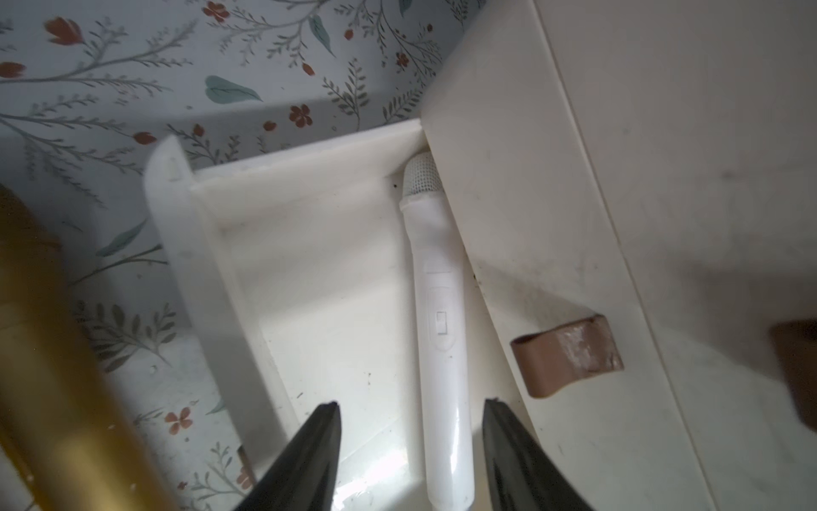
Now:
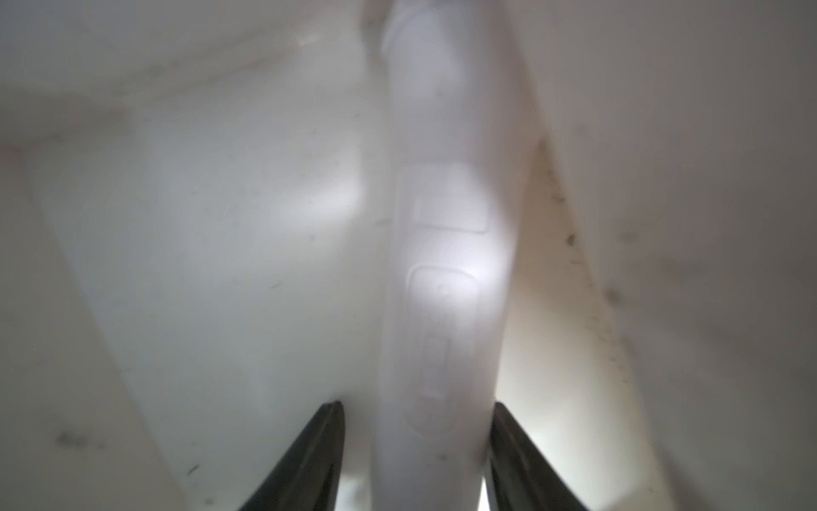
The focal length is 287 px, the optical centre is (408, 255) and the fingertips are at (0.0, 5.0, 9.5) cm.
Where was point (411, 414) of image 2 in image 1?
[436, 344]
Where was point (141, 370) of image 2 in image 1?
[275, 340]
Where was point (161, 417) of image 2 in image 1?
[284, 365]
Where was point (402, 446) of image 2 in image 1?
[434, 357]
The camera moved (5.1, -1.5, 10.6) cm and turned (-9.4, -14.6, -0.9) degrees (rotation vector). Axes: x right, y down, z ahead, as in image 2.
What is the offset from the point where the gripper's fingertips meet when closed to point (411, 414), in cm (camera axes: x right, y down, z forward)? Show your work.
Match in image 1: (436, 344)
Lens distortion: small
With the camera's turn undone = (436, 344) rotated by (9.4, 14.6, 0.9) degrees = (510, 299)
Disparity in y = 299 - 414 = -115 px
Pixels from centre = 299 - 255 = 44 px
Depth = (focal length * move down - pixels from centre * move ahead) / disparity = (287 * (-1.5) - 44 * 10.6) / (-115) = (-430.5 - 466.4) / (-115) = -896.9 / (-115) = 7.8 cm
Right of the camera ≈ 0.1 cm
Down from the camera ≈ 4.1 cm
Offset = (right, down, depth) - fingertips = (0.1, 4.1, 7.8) - (0.0, 5.0, 9.5) = (0.1, -0.9, -1.7) cm
Between the fingers? maybe
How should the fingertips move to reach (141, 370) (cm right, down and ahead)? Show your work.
Match in image 1: (275, 340)
Lens distortion: small
With the camera's turn undone = (275, 340) rotated by (9.4, 14.6, 0.9) degrees = (358, 285)
Disparity in x = 358 - 141 = 217 px
Pixels from centre = 358 - 408 = -50 px
Depth = (focal length * move right - pixels from centre * move ahead) / disparity = (287 * 5.1 - (-50) * 10.6) / 217 = (1463.7 - (-530)) / 217 = 1993.7 / 217 = 9.2 cm
Right of the camera ≈ -8.6 cm
Down from the camera ≈ 3.5 cm
Offset = (right, down, depth) - fingertips = (-8.6, 3.5, 9.2) - (0.0, 5.0, 9.5) = (-8.6, -1.5, -0.3) cm
Between the fingers? no
